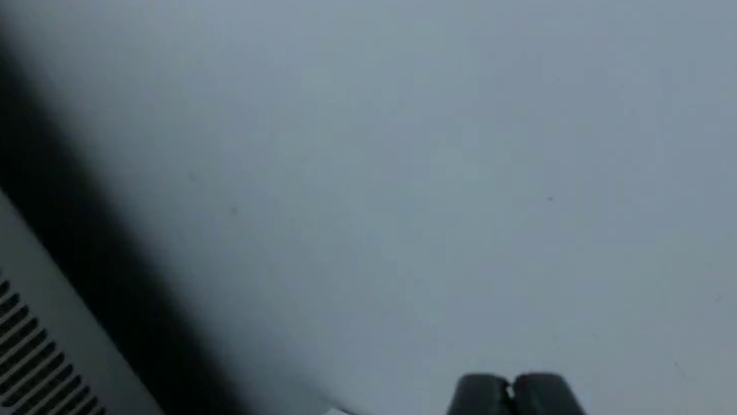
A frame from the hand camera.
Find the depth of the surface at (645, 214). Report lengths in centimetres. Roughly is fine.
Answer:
49 centimetres
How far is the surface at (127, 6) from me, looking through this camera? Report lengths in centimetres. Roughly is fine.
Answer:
74 centimetres
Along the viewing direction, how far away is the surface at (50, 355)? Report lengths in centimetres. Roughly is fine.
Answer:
120 centimetres
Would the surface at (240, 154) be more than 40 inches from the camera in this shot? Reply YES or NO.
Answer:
NO
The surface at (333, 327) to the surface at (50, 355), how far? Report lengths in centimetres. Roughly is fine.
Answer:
50 centimetres
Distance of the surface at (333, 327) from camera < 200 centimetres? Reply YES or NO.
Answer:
YES
